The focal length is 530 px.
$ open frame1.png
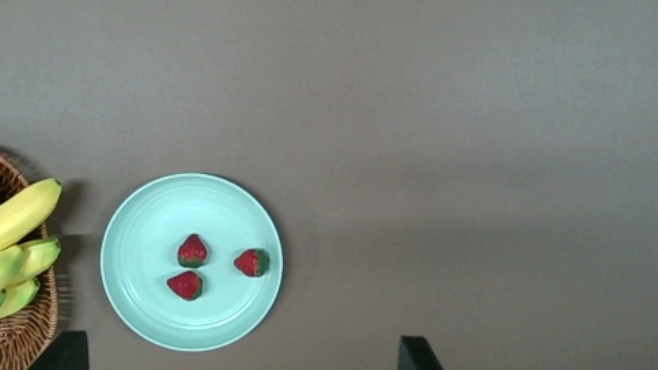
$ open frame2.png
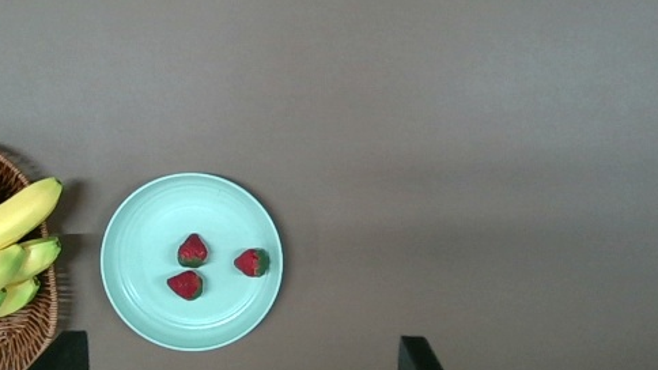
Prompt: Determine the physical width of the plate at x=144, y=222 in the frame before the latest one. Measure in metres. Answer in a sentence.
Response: The real-world width of the plate at x=144, y=222 in the frame before the latest one is close to 0.200 m.

